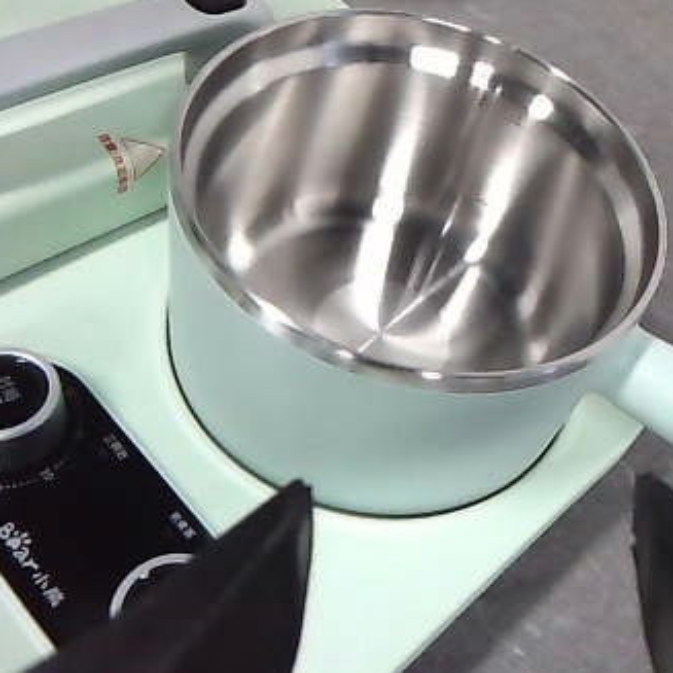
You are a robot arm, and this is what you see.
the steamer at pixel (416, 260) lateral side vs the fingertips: left
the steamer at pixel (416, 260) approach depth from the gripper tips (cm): 23.7
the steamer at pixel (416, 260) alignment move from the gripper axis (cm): 2.2 to the left; 4.9 down
